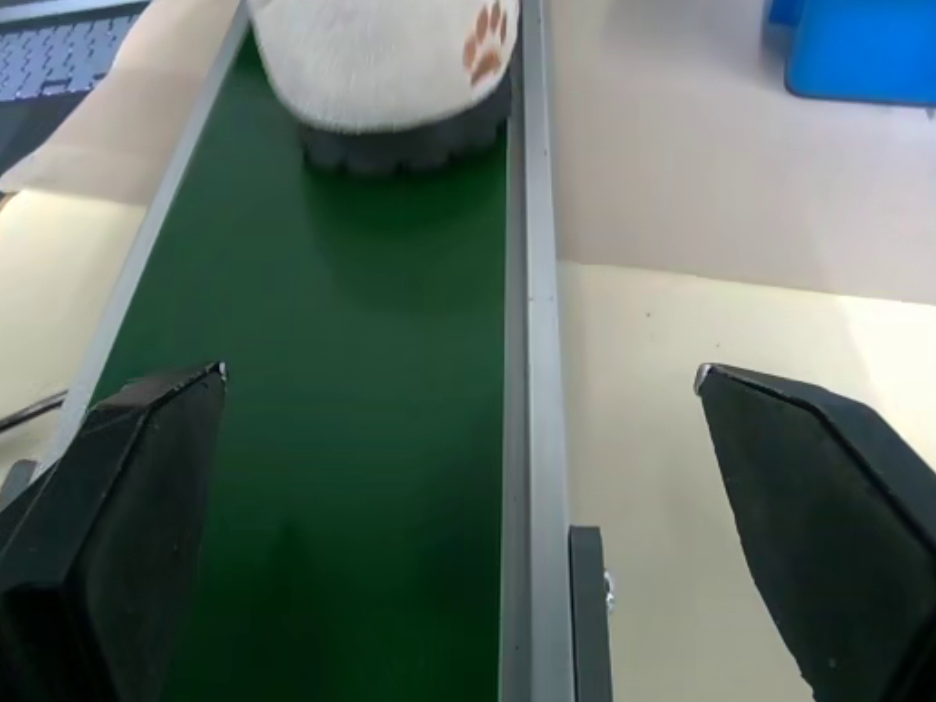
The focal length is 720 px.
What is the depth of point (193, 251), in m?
0.160
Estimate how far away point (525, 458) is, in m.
0.109
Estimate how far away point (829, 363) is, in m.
0.182
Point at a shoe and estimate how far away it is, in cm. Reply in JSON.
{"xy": [383, 15], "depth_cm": 14.5}
